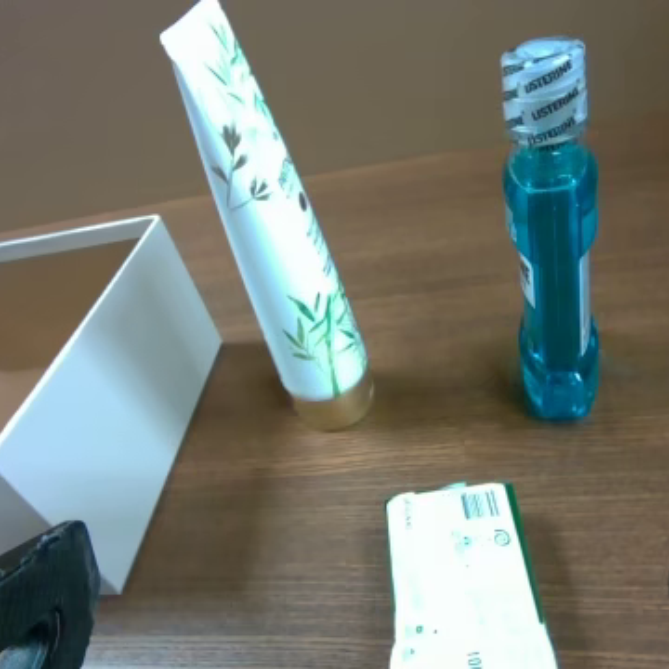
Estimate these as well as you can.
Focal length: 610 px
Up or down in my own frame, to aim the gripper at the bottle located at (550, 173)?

up

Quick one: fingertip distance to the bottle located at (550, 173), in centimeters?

about 18.3 centimeters

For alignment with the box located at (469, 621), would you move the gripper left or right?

right

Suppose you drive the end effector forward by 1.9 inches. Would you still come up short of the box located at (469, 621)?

yes

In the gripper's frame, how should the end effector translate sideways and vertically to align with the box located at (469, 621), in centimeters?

right: 2.4 centimeters, down: 11.2 centimeters

